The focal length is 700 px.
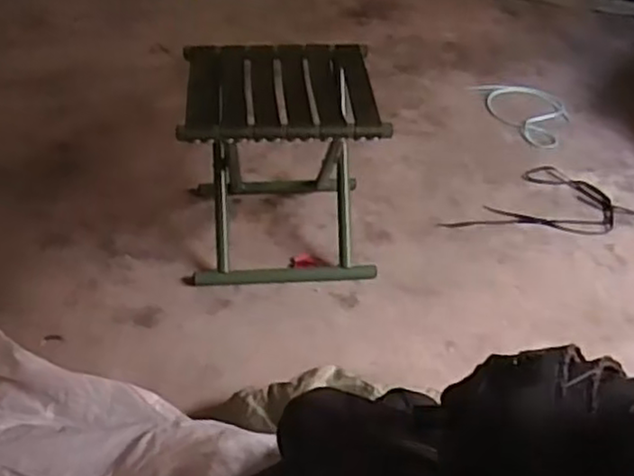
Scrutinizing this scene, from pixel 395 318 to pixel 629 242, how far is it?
1.634 ft

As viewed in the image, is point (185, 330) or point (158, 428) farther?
point (185, 330)

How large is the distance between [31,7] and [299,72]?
52.15 inches

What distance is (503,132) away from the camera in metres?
1.576

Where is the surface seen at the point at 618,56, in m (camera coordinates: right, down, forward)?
(0.809, -0.488, 1.910)

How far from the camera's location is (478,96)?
1698 millimetres

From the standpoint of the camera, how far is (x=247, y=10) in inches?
81.69

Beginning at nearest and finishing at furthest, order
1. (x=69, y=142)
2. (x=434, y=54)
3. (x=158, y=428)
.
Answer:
1. (x=158, y=428)
2. (x=69, y=142)
3. (x=434, y=54)

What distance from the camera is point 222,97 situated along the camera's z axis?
42.28 inches

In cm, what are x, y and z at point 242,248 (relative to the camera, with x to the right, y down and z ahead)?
(-13.5, 1.9, 127.3)

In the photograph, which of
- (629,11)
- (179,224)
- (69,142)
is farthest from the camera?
(629,11)

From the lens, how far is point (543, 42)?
1.959 metres

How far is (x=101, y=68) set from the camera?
5.867 feet

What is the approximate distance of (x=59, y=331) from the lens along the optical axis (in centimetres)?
110.8

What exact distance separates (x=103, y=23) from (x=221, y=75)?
3.485 ft

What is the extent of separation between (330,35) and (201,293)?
41.62 inches

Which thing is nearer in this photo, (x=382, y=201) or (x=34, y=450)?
(x=34, y=450)

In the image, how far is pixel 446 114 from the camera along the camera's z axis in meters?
1.634

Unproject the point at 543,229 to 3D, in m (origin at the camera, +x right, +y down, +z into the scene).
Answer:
(0.427, -0.016, 1.338)

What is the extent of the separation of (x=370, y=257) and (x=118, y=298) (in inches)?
17.43

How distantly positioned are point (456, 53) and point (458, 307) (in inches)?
37.51

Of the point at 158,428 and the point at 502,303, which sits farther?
the point at 502,303

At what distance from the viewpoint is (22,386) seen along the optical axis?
97.3 cm
